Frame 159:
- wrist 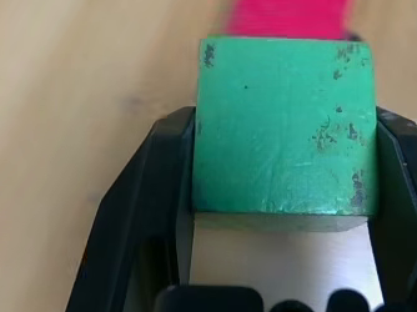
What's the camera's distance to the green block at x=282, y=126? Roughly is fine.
104 mm

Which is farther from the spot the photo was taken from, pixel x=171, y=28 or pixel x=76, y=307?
Pixel x=171, y=28

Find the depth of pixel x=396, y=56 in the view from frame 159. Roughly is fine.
199 mm

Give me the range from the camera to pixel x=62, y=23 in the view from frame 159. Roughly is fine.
220 mm

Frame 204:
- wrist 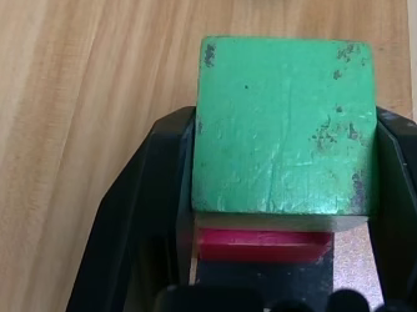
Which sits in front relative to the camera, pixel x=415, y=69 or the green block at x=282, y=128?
The green block at x=282, y=128

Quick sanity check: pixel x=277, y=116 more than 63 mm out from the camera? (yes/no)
Yes

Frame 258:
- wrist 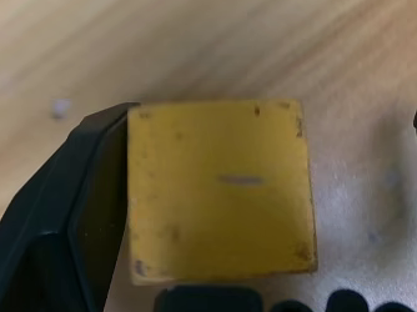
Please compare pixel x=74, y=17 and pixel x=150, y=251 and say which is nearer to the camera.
Pixel x=150, y=251

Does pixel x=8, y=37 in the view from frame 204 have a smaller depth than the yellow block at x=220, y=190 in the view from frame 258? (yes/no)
No

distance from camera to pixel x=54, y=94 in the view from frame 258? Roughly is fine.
149 mm

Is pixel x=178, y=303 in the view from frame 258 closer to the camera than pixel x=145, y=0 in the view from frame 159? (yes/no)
Yes

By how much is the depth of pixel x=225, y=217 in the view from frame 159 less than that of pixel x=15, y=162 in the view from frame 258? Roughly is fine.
35 mm

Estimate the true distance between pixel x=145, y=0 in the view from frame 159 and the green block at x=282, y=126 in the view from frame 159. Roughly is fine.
139 mm

